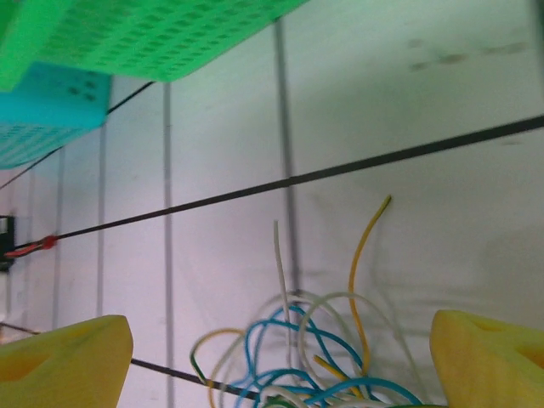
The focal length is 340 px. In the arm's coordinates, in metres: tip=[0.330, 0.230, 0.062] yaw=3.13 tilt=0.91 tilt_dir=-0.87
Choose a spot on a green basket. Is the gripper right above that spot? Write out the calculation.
Green basket: at (159, 40)
Where the gripper would land: (361, 312)
Offset right in the picture ≈ -0.070 m
Offset up in the picture ≈ 0.126 m
Picture right, in the arm's axes = (cos(yaw), sin(yaw)) = (cos(3.13), sin(3.13)) = (-1.000, 0.012)
Picture up, in the arm's axes = (-sin(yaw), cos(yaw)) = (-0.012, -1.000)
Move = offset right * picture right + offset up * picture up = -0.070 * (-1.000, 0.012) + 0.126 * (-0.012, -1.000) = (0.068, -0.127) m
Target = tip + move = (0.330, 0.230) + (0.068, -0.127) = (0.398, 0.103) m
Length of the move = sqrt(0.068^2 + (-0.127)^2) = 0.144 m
Lined up (within 0.02 m)? 0.144 >= 0.02, so no
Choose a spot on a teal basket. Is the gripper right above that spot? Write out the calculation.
Teal basket: at (57, 104)
Where the gripper would land: (361, 312)
Offset right in the picture ≈ -0.206 m
Offset up in the picture ≈ 0.140 m
Picture right, in the arm's axes = (cos(yaw), sin(yaw)) = (cos(3.13), sin(3.13)) = (-1.000, 0.012)
Picture up, in the arm's axes = (-sin(yaw), cos(yaw)) = (-0.012, -1.000)
Move = offset right * picture right + offset up * picture up = -0.206 * (-1.000, 0.012) + 0.140 * (-0.012, -1.000) = (0.204, -0.142) m
Target = tip + move = (0.330, 0.230) + (0.204, -0.142) = (0.534, 0.088) m
Length of the move = sqrt(0.204^2 + (-0.142)^2) = 0.249 m
Lined up (within 0.02 m)? 0.249 >= 0.02, so no
